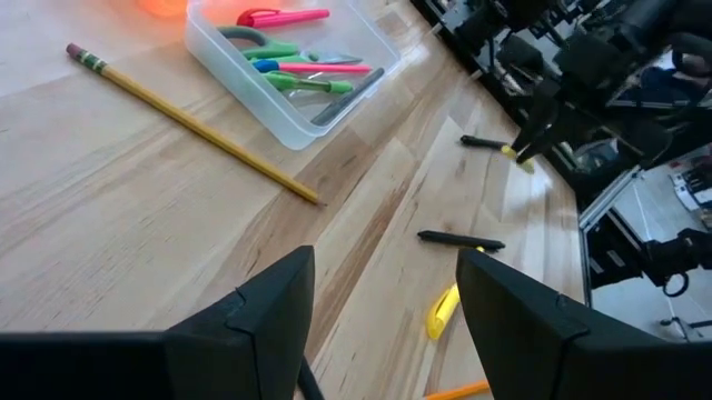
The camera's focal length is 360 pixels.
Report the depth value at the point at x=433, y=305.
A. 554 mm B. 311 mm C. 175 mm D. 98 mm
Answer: B
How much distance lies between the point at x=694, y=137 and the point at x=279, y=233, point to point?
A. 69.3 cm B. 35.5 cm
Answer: A
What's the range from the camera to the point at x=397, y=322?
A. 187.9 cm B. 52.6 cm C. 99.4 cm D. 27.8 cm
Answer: D
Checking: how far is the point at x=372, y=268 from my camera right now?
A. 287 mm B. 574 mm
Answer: A
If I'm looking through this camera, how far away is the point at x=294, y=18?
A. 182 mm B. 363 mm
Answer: B
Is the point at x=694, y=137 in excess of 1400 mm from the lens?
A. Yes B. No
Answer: B
